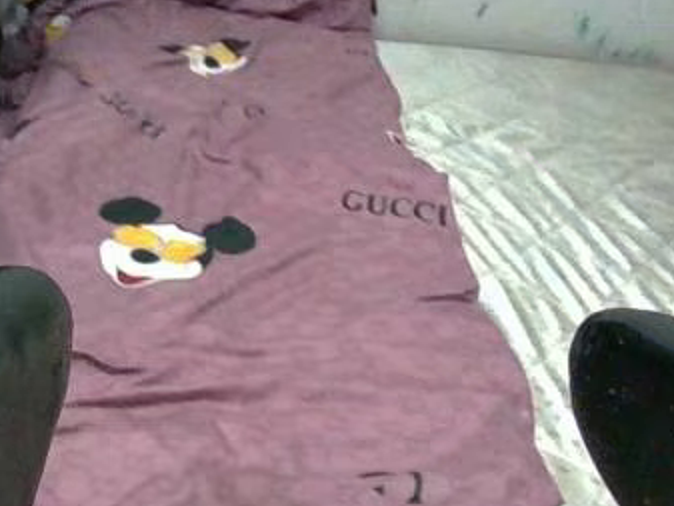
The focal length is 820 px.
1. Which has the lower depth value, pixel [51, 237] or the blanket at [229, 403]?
the blanket at [229, 403]
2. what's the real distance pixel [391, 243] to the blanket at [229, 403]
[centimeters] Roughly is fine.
26 cm
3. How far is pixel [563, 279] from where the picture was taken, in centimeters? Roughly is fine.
75 cm
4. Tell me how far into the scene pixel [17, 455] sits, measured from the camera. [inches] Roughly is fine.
3 in
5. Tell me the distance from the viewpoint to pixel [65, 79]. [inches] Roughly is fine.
37 in
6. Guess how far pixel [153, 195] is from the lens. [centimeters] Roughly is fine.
74 cm
